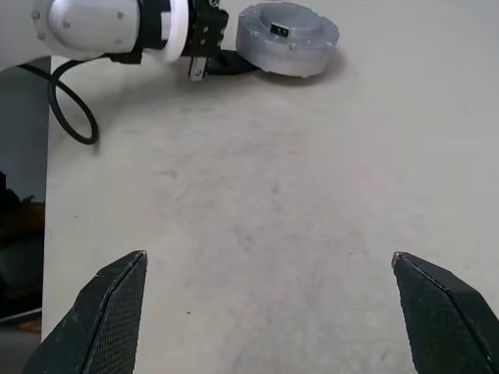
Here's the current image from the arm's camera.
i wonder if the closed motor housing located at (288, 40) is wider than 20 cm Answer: No.
